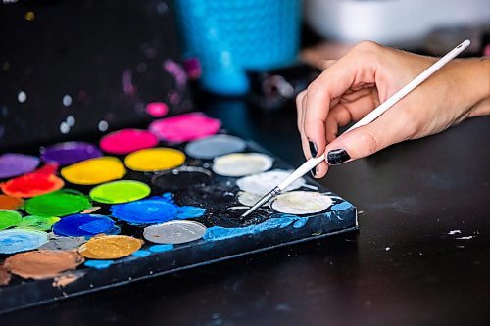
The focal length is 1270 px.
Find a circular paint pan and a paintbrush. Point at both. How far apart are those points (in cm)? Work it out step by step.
Circular paint pan: at (42, 263), depth ≈ 66.6 cm
Paintbrush: at (363, 121), depth ≈ 71.7 cm
Offset in the image plane ≈ 19.0 cm
Depth offset = 71.7 - 66.6 = 5.1 cm
Distance = √(offset in the image plane² + depth offset²) = √(19.0² + 5.1²) = 19.7 cm
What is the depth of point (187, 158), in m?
0.81
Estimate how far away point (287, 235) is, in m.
0.70
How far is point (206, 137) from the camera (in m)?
0.85
